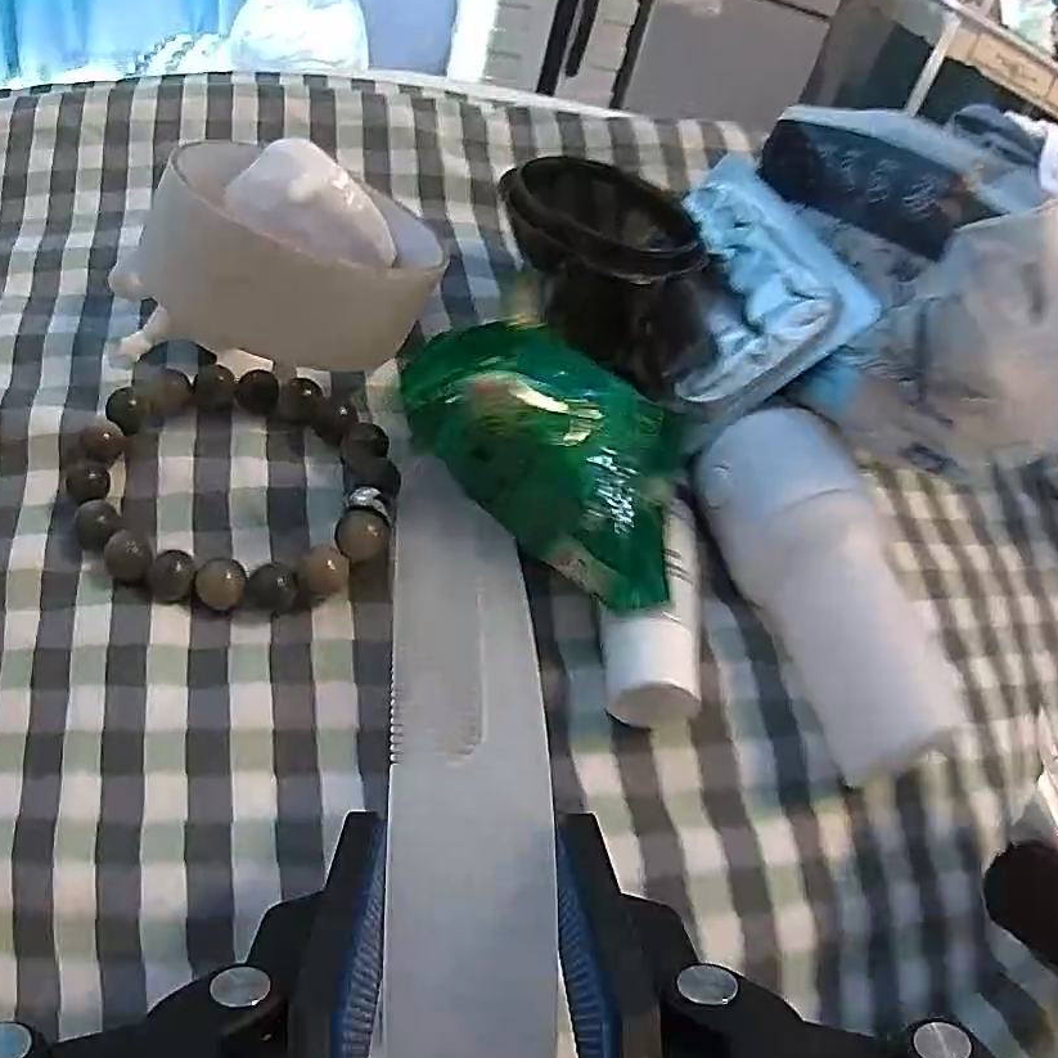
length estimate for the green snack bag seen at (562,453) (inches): 2.7
